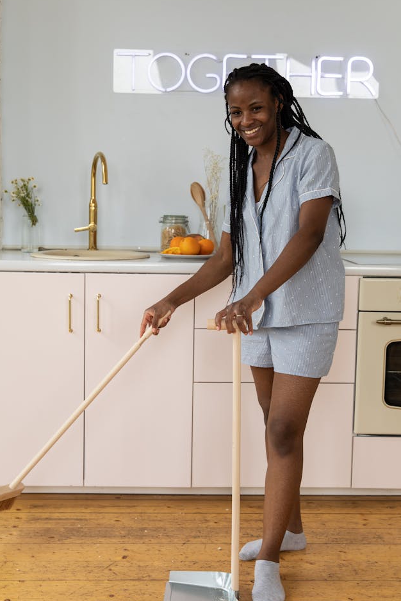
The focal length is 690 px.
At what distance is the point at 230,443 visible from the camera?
259cm

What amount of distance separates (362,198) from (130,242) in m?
1.06

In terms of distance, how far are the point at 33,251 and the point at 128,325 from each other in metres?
0.67

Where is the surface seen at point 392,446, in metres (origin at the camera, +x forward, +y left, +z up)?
(2.60, -0.72, -0.55)

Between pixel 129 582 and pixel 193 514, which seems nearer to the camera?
pixel 129 582

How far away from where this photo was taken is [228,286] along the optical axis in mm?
2512

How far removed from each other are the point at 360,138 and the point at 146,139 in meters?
0.95

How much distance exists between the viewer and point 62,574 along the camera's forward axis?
207 cm

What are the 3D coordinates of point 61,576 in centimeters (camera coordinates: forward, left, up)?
(206, 41, -82)

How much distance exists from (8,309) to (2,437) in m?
0.47

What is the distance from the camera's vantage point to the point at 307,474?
8.57ft

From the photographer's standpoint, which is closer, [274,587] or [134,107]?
[274,587]

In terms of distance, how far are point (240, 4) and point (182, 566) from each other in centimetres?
227

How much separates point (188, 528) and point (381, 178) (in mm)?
1719

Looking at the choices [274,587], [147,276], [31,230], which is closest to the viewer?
[274,587]

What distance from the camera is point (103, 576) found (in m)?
2.06

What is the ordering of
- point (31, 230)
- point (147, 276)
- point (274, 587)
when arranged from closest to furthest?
point (274, 587) < point (147, 276) < point (31, 230)

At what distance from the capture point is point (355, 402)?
258cm

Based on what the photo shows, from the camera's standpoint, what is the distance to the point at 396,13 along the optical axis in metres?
3.01

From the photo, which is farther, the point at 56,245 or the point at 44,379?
the point at 56,245

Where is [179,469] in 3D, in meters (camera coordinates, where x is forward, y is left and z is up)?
(2.60, 0.08, -0.63)

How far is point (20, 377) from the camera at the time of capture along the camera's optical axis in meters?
2.53

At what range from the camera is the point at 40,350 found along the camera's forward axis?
2.52 m
